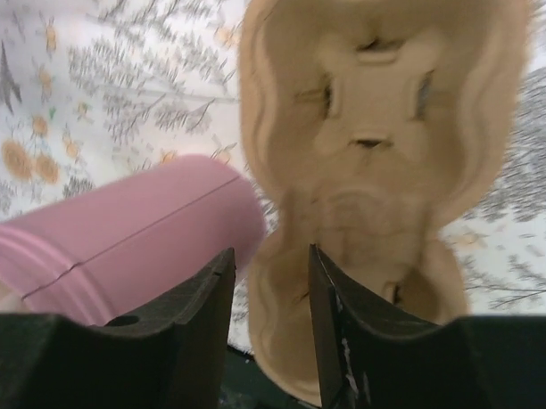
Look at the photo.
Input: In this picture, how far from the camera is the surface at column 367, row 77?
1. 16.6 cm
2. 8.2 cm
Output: 1
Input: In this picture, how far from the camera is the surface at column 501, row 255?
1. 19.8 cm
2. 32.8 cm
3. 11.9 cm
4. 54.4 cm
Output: 1
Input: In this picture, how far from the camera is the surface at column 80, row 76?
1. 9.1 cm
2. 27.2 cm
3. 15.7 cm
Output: 2
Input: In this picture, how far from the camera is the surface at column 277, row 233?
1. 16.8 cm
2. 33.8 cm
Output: 1
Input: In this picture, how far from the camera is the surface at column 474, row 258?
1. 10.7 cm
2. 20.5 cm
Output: 2
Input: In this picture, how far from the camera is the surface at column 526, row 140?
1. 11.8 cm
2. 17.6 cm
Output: 2
